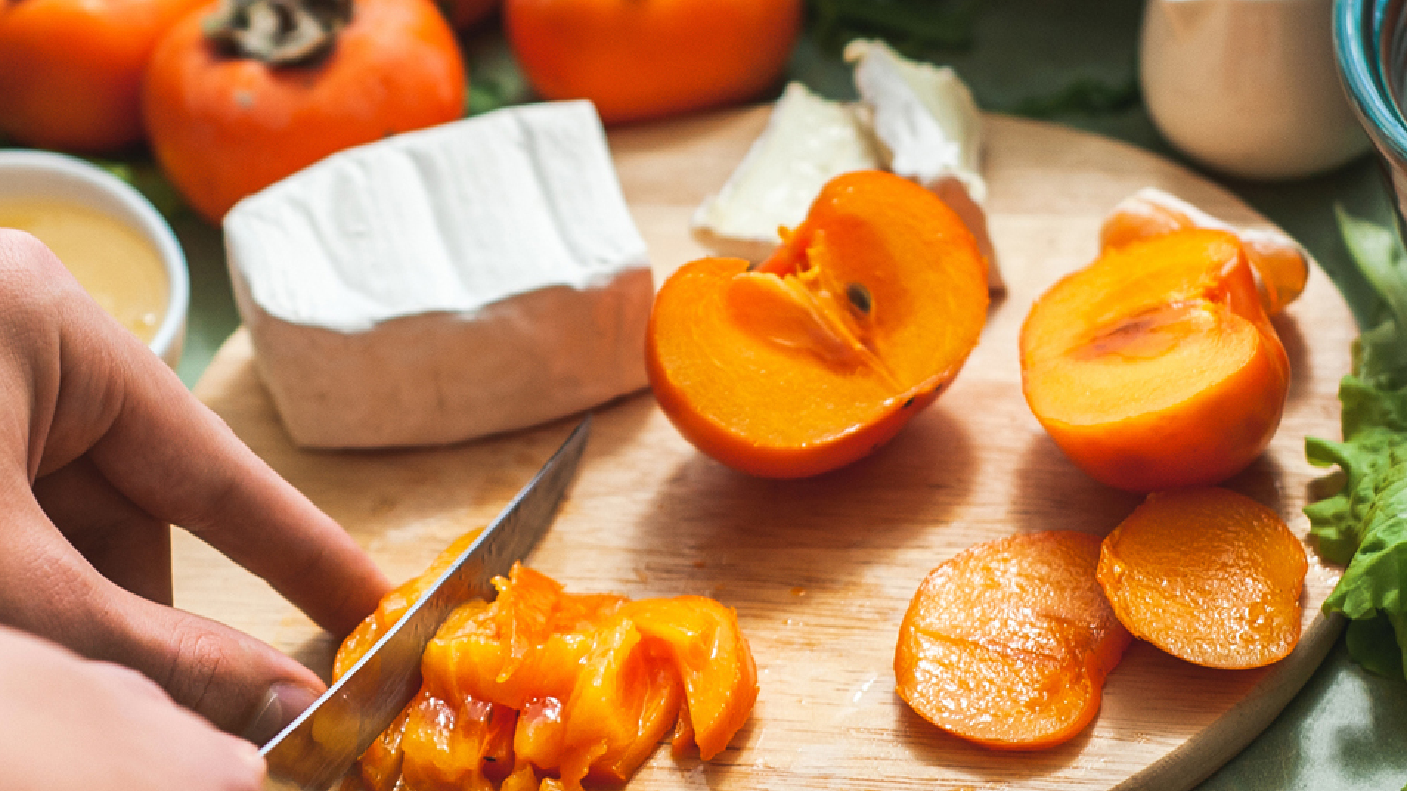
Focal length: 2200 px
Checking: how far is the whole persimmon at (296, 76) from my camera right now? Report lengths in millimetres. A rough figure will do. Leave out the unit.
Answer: 612
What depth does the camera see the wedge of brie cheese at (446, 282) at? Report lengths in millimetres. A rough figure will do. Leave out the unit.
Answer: 542
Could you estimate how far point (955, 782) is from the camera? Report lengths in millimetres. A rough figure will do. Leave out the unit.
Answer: 447
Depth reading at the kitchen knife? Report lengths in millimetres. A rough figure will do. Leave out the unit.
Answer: 459
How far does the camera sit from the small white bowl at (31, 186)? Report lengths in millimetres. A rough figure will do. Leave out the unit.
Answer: 618
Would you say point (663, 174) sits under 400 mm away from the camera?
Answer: nope
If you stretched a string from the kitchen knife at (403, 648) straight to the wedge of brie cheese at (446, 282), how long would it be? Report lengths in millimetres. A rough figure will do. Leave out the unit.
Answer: 117
